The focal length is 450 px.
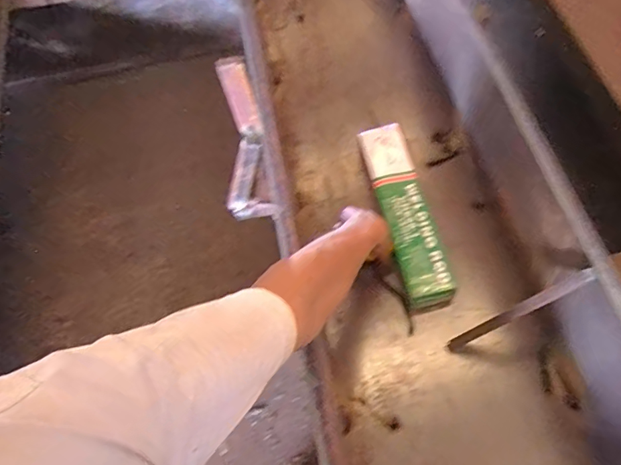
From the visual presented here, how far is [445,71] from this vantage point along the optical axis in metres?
1.033

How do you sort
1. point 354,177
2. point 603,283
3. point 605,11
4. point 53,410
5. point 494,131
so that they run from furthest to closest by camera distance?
point 605,11
point 354,177
point 494,131
point 603,283
point 53,410

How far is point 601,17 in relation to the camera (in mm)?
1606

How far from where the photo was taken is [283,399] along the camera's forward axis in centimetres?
117.5

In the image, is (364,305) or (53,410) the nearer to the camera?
(53,410)

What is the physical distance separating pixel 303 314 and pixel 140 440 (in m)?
0.211

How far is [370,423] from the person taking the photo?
0.671 m

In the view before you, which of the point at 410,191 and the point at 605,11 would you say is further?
the point at 605,11

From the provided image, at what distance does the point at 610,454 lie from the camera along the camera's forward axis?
1.904ft

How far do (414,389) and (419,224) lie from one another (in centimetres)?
27.3

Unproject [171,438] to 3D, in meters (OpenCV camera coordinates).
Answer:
(-0.078, 0.119, 0.270)

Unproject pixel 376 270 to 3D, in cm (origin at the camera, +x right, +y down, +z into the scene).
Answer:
(11.8, 6.6, 75.8)

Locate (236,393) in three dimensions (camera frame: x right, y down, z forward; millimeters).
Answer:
(-50, 115, 326)

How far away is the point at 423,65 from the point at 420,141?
23.5 centimetres

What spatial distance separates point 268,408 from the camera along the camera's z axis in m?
1.169

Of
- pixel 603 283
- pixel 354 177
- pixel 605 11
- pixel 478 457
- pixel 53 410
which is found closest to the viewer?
pixel 53 410

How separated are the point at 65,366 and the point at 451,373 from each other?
0.584 metres

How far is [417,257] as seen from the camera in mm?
741

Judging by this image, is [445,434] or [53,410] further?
[445,434]

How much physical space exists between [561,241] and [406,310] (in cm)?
26.9

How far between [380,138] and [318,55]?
34.6 cm

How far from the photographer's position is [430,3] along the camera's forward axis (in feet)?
3.213

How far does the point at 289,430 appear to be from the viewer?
1150 mm
